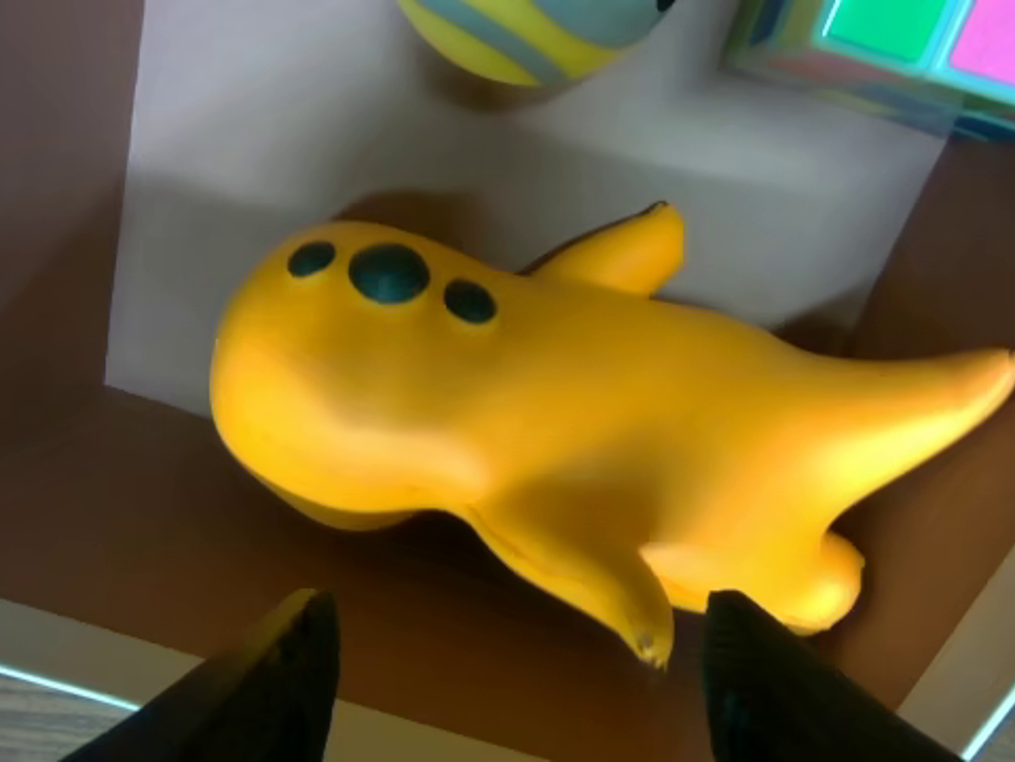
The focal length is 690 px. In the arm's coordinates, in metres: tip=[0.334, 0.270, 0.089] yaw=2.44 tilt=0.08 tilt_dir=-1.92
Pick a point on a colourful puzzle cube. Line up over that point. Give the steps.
Colourful puzzle cube: pixel (990, 70)
Spot straight below the gripper: (512, 516)
Error right in the picture ≈ 0.071 m
Error up in the picture ≈ 0.073 m
Picture right, in the arm's axes = (cos(yaw), sin(yaw)) = (cos(2.44), sin(2.44)) = (-0.764, 0.645)
Picture up, in the arm's axes = (-sin(yaw), cos(yaw)) = (-0.645, -0.764)
Move = error right × picture right + error up × picture up = 0.071 × (-0.764, 0.645) + 0.073 × (-0.645, -0.764) = (-0.101, -0.010) m
Goal = tip + move = (0.334, 0.270) + (-0.101, -0.010) = (0.233, 0.260) m
Distance to move = √((-0.101)² + (-0.010)²) = 0.101 m
Lined up before moving (within 0.02 m)? 0.101 ≥ 0.02, so no
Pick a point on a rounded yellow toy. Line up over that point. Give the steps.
Rounded yellow toy: pixel (652, 447)
Spot straight below the gripper: (512, 516)
Error right in the picture ≈ 0.026 m
Error up in the picture ≈ 0.011 m
Picture right, in the arm's axes = (cos(yaw), sin(yaw)) = (cos(2.44), sin(2.44)) = (-0.764, 0.645)
Picture up, in the arm's axes = (-sin(yaw), cos(yaw)) = (-0.645, -0.764)
Move = error right × picture right + error up × picture up = 0.026 × (-0.764, 0.645) + 0.011 × (-0.645, -0.764) = (-0.027, 0.008) m
Goal = tip + move = (0.334, 0.270) + (-0.027, 0.008) = (0.307, 0.278) m
Distance to move = √((-0.027)² + 0.008²) = 0.028 m
Lined up before moving (within 0.02 m)? 0.028 ≥ 0.02, so no
